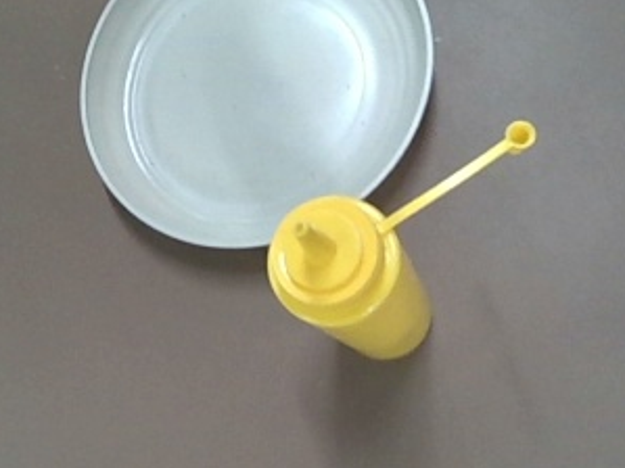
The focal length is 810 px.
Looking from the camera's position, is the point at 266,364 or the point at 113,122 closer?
the point at 266,364

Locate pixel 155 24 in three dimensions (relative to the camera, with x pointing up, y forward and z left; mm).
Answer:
(124, 476, 93)

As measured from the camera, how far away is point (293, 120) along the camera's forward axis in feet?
1.469

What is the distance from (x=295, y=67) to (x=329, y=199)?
0.614 feet

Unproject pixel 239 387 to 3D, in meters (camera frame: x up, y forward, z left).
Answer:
(-0.082, 0.427, 0.039)

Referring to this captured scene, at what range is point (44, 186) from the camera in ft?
1.578

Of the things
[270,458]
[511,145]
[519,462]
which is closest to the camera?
[511,145]

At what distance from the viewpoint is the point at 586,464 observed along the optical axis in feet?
1.250

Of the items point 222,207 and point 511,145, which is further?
point 222,207

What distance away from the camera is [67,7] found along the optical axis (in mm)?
507

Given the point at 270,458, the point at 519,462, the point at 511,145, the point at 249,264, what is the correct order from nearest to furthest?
the point at 511,145 < the point at 519,462 < the point at 270,458 < the point at 249,264

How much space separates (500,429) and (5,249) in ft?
0.986

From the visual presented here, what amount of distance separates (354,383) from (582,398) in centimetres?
10.9

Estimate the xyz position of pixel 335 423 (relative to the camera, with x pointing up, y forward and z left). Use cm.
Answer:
(-9.6, 41.2, -1.1)

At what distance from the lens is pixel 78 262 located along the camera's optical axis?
0.465 m

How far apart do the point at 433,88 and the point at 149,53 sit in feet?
0.548

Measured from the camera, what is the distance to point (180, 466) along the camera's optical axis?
0.424 meters

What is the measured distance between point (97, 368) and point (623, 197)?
292mm

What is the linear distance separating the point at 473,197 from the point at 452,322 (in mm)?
66

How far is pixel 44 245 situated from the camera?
1.549 feet

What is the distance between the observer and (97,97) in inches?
18.21

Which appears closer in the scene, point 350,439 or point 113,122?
point 350,439

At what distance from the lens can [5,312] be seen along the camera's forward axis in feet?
1.536
